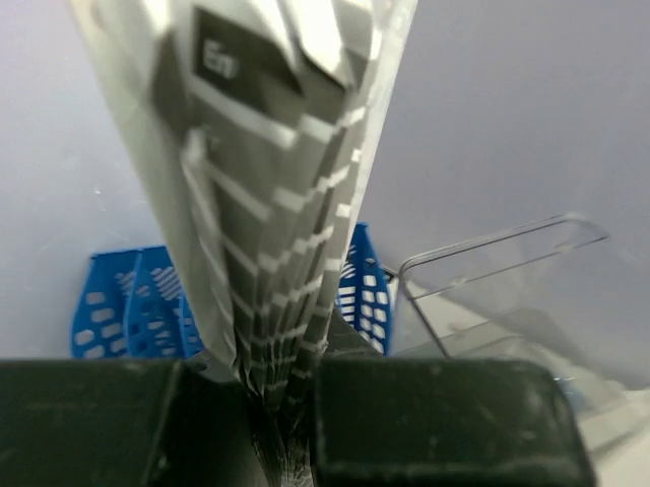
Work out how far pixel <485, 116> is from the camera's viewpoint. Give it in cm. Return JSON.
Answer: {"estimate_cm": 53.8}
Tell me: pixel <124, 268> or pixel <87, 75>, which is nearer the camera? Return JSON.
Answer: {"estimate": "pixel <87, 75>"}
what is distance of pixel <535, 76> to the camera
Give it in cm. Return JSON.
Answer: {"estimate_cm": 47.4}
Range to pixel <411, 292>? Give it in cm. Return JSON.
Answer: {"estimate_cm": 37.3}
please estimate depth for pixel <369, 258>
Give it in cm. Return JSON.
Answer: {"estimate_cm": 45.6}
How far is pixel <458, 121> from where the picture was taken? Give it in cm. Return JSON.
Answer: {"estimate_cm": 56.7}
